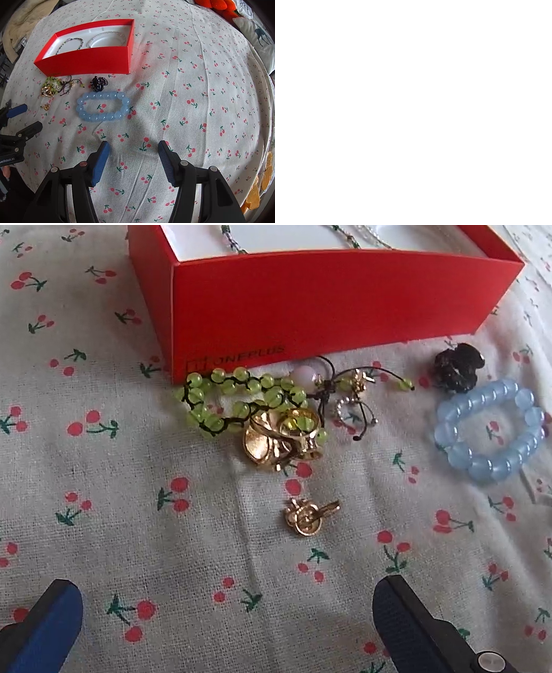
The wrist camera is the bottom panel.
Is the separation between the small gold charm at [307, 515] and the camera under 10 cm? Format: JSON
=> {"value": false}
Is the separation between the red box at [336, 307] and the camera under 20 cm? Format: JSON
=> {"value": true}
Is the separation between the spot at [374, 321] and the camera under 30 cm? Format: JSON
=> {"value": true}
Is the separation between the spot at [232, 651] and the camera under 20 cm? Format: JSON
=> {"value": true}
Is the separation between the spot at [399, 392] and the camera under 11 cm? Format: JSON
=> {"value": false}
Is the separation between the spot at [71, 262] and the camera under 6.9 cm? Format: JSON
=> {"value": false}
